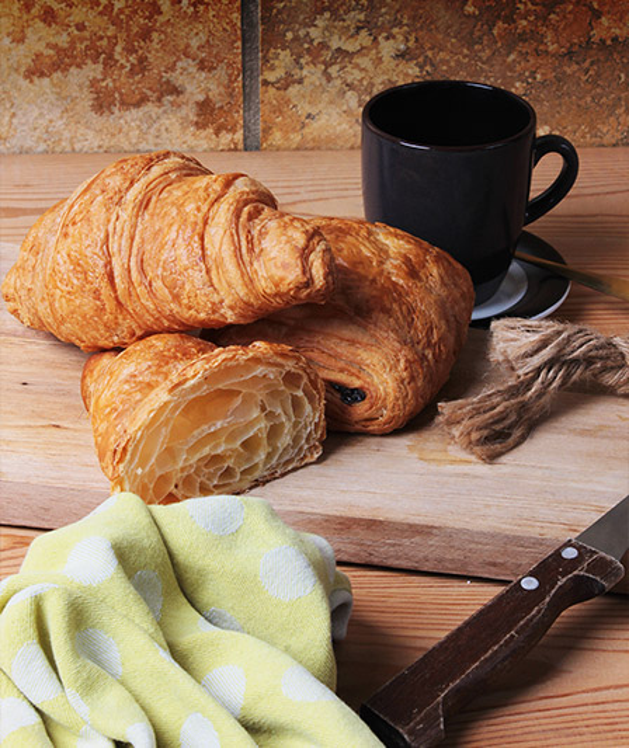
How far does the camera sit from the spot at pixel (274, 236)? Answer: 65.8 cm.
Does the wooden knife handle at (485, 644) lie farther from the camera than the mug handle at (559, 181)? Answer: No.
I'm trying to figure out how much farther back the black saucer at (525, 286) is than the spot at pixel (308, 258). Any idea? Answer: 13.6 cm.
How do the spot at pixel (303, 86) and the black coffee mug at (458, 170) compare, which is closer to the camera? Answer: The black coffee mug at (458, 170).
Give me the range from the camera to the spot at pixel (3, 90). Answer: 93.4 cm.
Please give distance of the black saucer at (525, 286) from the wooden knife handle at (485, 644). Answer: 25.5 cm.
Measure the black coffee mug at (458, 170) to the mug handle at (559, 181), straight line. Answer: 8.6 cm.
